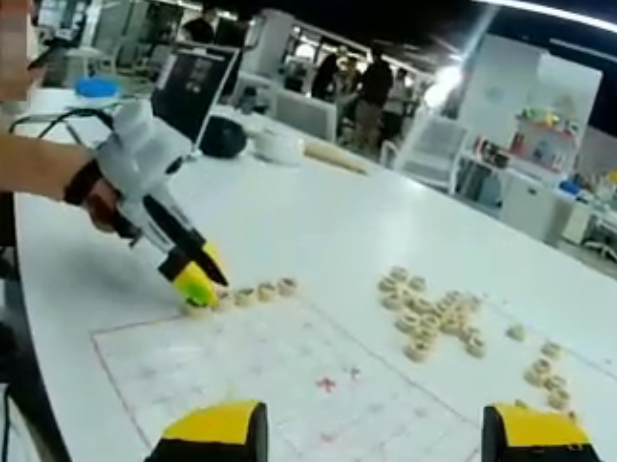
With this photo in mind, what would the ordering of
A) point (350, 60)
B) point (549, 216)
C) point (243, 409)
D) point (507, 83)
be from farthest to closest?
point (350, 60) > point (507, 83) > point (549, 216) > point (243, 409)

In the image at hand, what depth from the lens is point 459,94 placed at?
456.0 cm

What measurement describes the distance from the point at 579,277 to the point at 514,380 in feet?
1.926

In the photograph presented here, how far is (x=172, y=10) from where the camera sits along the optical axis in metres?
5.082

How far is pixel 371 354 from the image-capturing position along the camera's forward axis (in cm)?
40.6

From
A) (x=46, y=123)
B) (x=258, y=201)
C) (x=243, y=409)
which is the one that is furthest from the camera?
(x=46, y=123)

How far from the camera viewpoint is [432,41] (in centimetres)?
454.1

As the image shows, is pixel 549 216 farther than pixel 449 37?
No

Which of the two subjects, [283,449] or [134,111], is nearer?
[283,449]

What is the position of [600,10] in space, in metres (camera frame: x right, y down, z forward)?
(2.631, -2.090, 2.594)

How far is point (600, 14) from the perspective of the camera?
8.793 ft

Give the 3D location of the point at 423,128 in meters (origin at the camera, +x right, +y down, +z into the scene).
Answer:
(0.845, -0.769, 2.861)

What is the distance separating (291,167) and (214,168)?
10.11 inches

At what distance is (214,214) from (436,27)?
4.922 metres

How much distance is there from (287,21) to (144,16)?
2170 millimetres

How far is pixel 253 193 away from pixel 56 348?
54.8 cm

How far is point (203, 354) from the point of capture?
0.345 meters

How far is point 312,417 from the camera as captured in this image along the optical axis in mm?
306

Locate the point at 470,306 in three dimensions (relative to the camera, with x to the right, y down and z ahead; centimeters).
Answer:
(23.3, 11.2, 54.6)

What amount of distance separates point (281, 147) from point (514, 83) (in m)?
4.358

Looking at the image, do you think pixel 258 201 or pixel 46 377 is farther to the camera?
pixel 258 201

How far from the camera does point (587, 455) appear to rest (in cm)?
6.5

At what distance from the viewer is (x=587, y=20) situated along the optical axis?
9.411 ft
